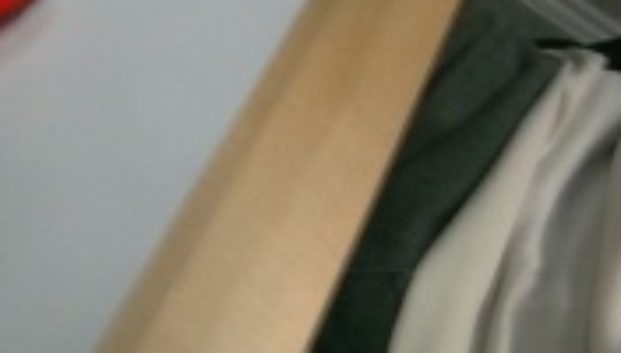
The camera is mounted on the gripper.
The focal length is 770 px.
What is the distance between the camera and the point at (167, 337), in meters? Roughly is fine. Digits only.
0.20

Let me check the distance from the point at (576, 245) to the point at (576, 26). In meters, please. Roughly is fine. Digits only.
1.12

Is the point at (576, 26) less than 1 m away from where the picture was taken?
no

